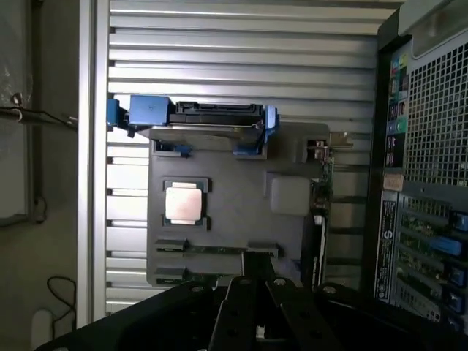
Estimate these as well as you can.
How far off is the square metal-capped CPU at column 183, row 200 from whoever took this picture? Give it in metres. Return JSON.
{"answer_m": 0.339}
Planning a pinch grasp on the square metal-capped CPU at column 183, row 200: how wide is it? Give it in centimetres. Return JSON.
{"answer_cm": 4.3}
